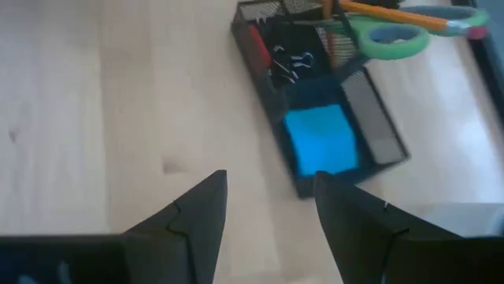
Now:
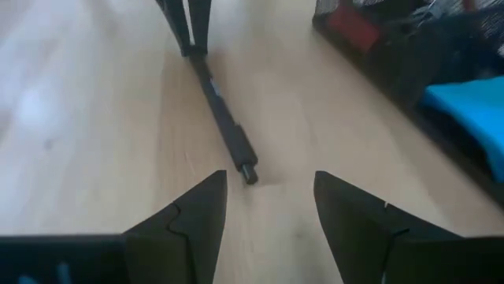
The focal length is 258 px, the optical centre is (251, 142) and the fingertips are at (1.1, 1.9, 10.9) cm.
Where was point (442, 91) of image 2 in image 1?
[292, 117]
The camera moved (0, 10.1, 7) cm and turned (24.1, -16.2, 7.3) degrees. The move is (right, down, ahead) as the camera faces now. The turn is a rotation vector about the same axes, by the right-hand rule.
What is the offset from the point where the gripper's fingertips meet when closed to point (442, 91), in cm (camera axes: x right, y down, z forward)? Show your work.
Same point in image 1: (292, 117)
Lens distortion: small
Corrected for the turn = (292, 117) rotated by (-24.1, 16.2, -7.3) degrees = (381, 221)
Shift in y = 221 − 91 = 130 px
Pixels from centre = 221 − 142 = 79 px
Depth = (focal length × move down − pixels from centre × move ahead) / shift = (258 × 10.1 − 79 × 7) / 130 = (2605.8 − 553) / 130 = 2052.8 / 130 = 15.8 cm
Right of the camera ≈ 11.9 cm
Down from the camera ≈ -3.2 cm
Offset = (right, down, depth) − fingertips = (11.9, -3.2, 15.8) − (1.1, 1.9, 10.9) = (10.8, -5.1, 4.9) cm
Would the fingertips close on that exact spot? no
